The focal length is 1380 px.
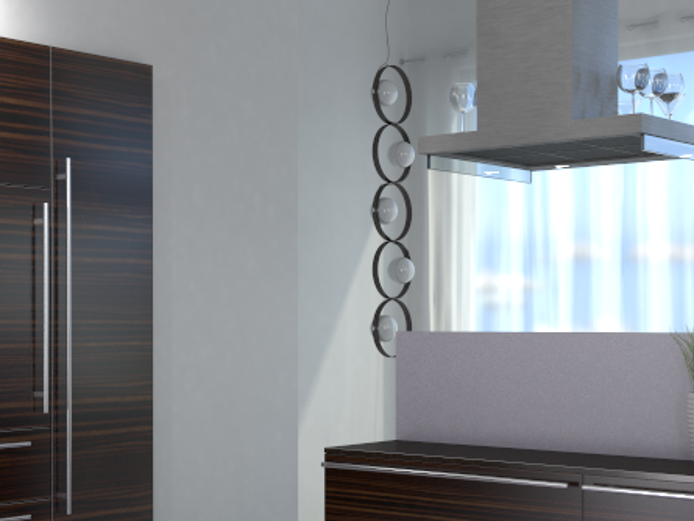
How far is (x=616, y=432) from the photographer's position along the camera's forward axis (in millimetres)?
5111

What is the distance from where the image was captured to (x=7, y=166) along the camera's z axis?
557 cm

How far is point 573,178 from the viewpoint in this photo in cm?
854

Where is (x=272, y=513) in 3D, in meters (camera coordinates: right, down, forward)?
(-0.38, 1.28, 6.90)

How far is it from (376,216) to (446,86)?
153 centimetres

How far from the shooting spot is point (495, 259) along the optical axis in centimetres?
891

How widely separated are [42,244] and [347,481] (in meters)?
1.62

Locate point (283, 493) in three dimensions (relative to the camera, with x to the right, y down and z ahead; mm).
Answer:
(-324, 1184, 6975)

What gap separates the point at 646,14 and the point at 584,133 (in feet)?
11.0

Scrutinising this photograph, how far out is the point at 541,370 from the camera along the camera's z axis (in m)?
5.31

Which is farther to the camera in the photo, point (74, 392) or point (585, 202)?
point (585, 202)

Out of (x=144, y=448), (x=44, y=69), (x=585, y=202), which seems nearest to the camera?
(x=44, y=69)

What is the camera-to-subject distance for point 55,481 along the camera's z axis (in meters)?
5.71

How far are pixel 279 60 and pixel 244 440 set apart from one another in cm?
193

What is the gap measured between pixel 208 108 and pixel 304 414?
8.33ft

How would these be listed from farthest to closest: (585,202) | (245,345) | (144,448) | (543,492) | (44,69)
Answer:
1. (585,202)
2. (245,345)
3. (144,448)
4. (44,69)
5. (543,492)

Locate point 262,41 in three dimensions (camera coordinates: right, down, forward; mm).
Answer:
(-424, -1091, 6953)

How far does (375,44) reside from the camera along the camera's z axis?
30.1ft

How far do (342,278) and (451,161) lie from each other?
299 centimetres

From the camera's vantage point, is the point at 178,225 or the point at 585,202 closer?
the point at 178,225

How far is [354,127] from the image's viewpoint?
897cm

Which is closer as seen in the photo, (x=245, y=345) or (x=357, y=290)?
(x=245, y=345)

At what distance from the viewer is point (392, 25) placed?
932cm
